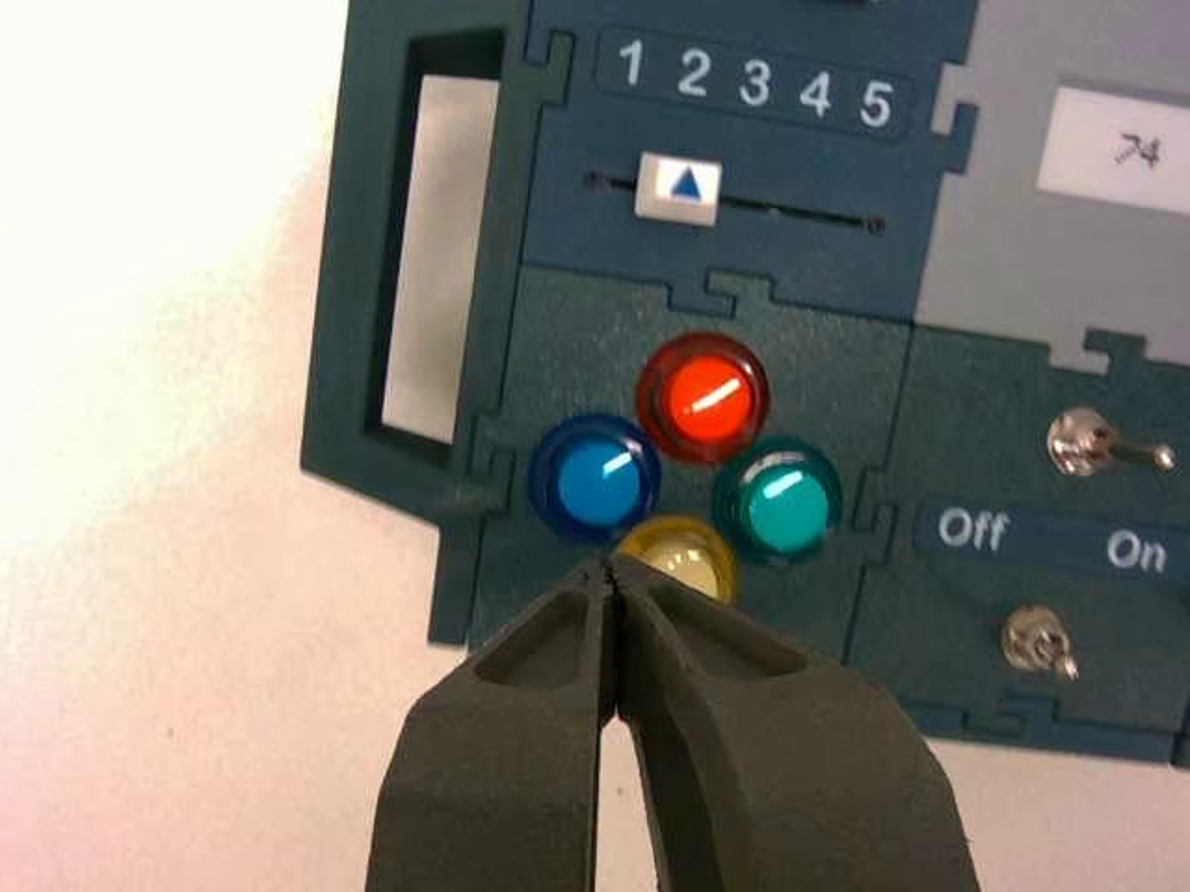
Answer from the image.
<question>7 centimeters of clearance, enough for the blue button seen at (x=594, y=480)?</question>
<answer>yes</answer>
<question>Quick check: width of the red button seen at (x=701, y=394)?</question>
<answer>That'd be about 3.1 centimeters.</answer>
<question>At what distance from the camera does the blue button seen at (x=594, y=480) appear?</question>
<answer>It's about 19.5 centimeters away.</answer>
